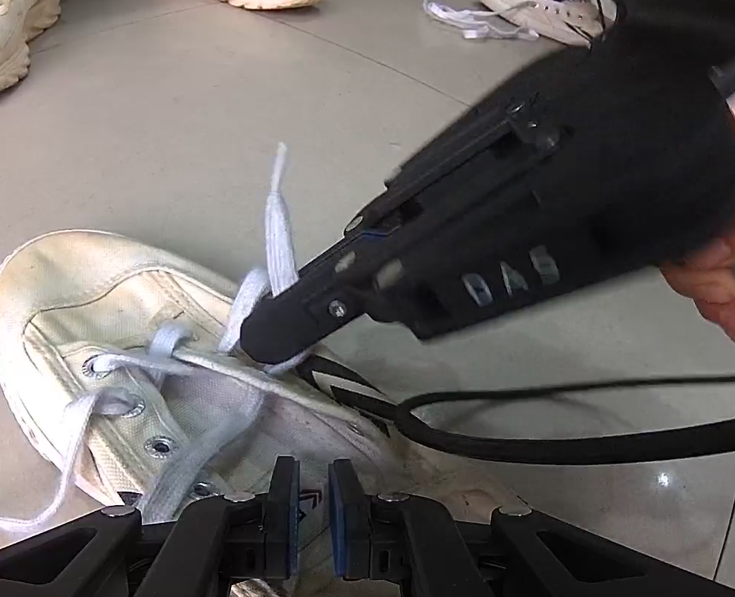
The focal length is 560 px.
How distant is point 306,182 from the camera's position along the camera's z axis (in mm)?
310

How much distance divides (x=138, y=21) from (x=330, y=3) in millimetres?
221

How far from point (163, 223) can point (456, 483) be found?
189 mm

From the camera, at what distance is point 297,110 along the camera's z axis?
36.9cm

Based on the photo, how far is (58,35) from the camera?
415 millimetres

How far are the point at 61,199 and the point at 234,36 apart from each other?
0.871 ft

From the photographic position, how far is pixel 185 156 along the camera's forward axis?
307 mm

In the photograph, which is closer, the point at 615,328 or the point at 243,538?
the point at 243,538

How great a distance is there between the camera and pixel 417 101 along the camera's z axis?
41.8 centimetres

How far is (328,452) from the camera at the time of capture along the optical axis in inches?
6.56

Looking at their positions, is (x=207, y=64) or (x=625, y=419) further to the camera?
(x=207, y=64)

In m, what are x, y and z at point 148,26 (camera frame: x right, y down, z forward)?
(-0.197, -0.260, 0.446)

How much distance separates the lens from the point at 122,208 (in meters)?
0.266

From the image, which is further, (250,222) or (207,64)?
(207,64)

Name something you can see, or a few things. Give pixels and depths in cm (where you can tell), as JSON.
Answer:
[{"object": "black cable", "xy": [601, 446]}, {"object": "worn white canvas shoe", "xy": [95, 304], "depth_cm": 18.0}]

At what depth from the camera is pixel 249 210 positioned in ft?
0.928

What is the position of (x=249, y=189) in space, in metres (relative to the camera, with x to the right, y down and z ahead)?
(-0.063, -0.060, 0.296)

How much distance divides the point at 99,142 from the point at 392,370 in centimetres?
22.7
